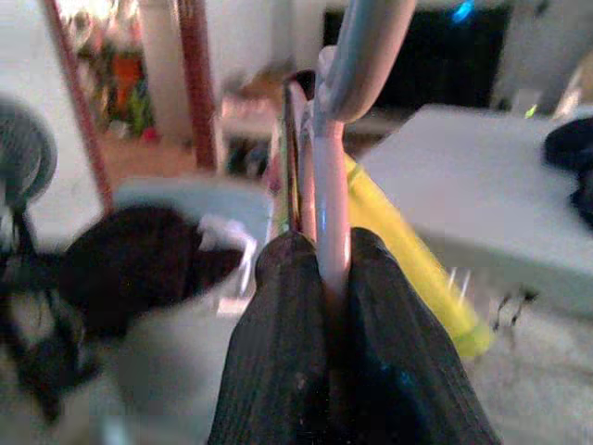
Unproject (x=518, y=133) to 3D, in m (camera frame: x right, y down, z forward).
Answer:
(0.512, -0.195, 0.854)

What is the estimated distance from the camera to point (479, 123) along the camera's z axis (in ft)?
3.016

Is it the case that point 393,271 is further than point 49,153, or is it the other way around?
point 49,153

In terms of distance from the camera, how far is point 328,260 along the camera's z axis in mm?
73

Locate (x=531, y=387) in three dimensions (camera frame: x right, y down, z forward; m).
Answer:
(0.673, 0.486, 1.058)

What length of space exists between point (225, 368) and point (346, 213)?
3.7 centimetres

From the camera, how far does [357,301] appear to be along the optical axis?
66mm

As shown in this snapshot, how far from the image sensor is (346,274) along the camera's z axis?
0.237 ft

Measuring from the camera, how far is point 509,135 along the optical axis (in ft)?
2.737

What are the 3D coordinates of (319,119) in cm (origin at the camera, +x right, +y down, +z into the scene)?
(0.5, -2.0, 7.7)

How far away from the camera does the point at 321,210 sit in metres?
0.076

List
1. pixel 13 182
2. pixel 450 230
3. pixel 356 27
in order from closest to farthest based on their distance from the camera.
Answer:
pixel 356 27, pixel 450 230, pixel 13 182

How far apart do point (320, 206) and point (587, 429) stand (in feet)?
4.133

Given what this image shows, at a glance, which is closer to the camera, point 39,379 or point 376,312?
point 376,312

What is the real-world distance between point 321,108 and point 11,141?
3.241 ft

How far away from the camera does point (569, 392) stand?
1038 millimetres

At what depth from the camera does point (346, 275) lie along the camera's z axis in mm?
72

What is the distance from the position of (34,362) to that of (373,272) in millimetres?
1183

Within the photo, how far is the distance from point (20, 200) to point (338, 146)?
38.14 inches

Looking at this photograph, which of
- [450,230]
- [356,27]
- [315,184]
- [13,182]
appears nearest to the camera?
[356,27]

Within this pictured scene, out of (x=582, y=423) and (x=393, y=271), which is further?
(x=582, y=423)

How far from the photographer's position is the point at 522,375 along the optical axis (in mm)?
1094

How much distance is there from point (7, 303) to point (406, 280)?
1.104 metres
